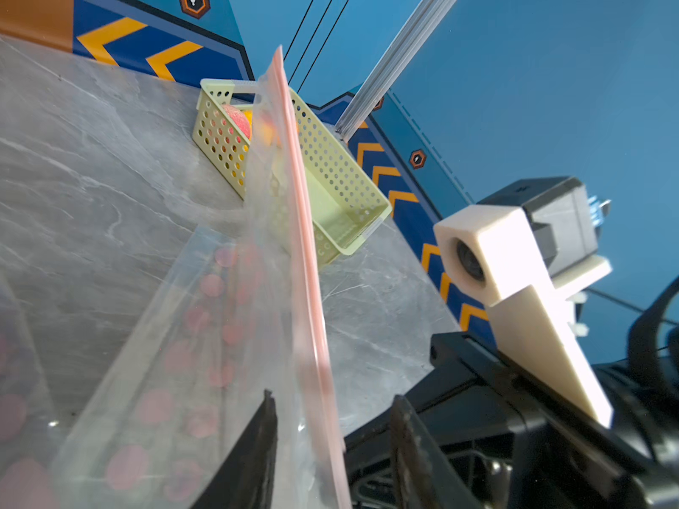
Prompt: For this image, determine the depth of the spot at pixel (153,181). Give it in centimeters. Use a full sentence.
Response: From where the picture was taken, the spot at pixel (153,181) is about 35 centimeters away.

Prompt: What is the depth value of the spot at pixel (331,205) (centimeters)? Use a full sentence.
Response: The distance from the camera to the spot at pixel (331,205) is 56 centimeters.

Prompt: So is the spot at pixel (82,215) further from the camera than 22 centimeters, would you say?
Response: yes

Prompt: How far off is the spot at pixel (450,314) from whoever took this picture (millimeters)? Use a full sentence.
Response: Measured from the camera, the spot at pixel (450,314) is 655 millimeters away.

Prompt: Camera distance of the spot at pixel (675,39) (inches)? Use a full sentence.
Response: The camera is separated from the spot at pixel (675,39) by 17 inches.

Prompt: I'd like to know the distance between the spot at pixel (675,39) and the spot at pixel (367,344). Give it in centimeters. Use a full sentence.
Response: The real-world distance between the spot at pixel (675,39) and the spot at pixel (367,344) is approximately 65 centimeters.

